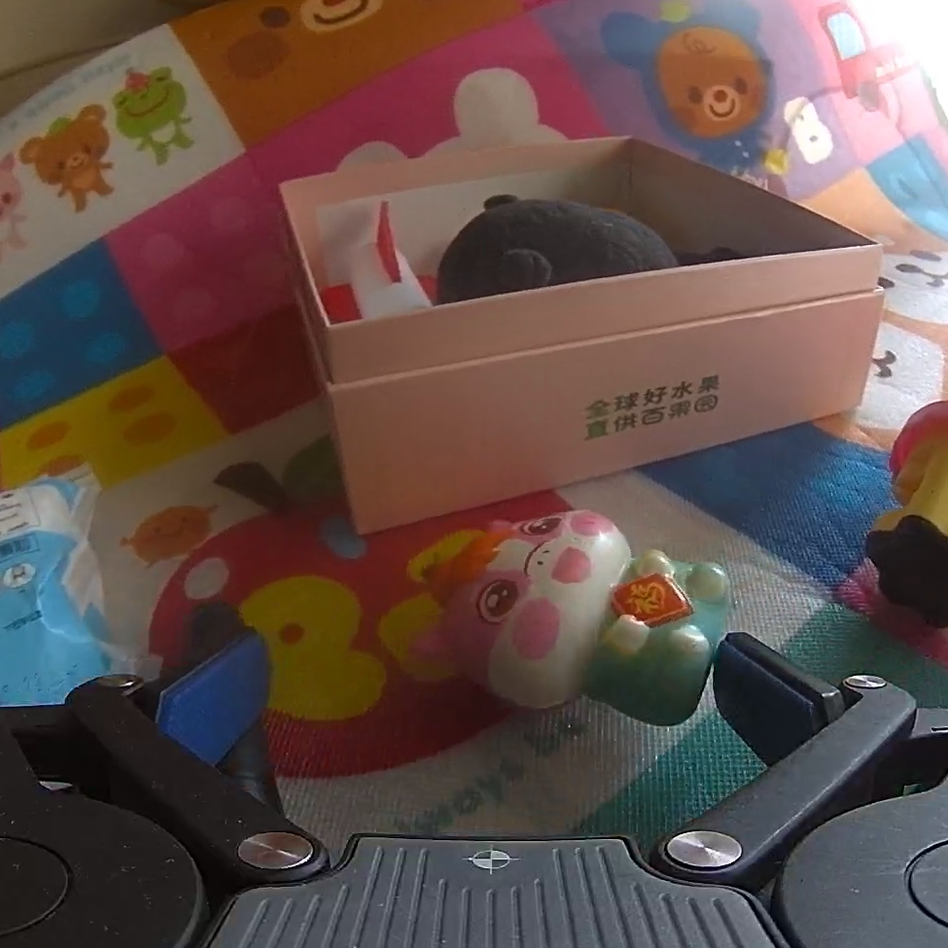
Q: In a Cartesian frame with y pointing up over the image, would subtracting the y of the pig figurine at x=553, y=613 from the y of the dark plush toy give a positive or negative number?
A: Positive
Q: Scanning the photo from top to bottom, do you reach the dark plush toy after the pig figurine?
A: No
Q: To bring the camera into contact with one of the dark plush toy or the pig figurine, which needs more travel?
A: The dark plush toy
